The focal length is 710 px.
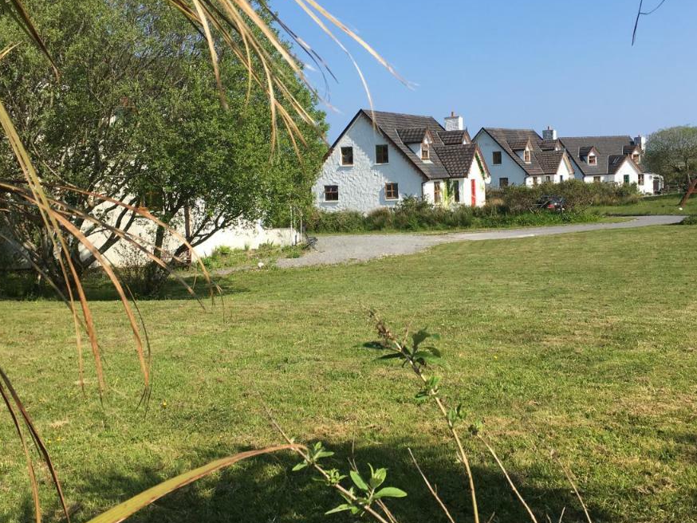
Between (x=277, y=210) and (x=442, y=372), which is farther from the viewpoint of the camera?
(x=277, y=210)

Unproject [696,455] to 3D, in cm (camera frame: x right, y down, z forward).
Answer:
(241, 134, 490)

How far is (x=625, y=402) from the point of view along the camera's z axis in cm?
616

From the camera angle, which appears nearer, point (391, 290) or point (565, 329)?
point (565, 329)

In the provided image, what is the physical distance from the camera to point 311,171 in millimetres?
20630

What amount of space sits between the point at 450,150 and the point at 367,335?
36278 mm

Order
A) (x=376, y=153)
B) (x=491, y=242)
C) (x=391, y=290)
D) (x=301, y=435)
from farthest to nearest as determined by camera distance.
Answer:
1. (x=376, y=153)
2. (x=491, y=242)
3. (x=391, y=290)
4. (x=301, y=435)

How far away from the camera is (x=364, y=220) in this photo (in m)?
39.8

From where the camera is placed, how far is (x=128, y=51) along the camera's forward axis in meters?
15.1

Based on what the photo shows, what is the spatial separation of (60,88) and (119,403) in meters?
8.91

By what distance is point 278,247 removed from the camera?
27298 mm

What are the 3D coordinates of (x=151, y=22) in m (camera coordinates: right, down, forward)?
(-4.37, -5.29, 15.60)

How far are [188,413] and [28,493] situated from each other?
1681 mm

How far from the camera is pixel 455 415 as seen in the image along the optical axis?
230 cm

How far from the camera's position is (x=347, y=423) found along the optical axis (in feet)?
19.2

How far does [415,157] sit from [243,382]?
116ft

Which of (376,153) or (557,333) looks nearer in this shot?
(557,333)

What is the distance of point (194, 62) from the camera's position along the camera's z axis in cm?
1544

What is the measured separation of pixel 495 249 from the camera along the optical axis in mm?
24428

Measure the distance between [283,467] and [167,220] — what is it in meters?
10.1

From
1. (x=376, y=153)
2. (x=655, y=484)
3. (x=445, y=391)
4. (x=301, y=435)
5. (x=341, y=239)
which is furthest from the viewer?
(x=376, y=153)

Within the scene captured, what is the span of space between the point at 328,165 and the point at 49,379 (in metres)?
35.4

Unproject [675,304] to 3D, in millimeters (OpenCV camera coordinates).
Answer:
(5243, 682, 11299)
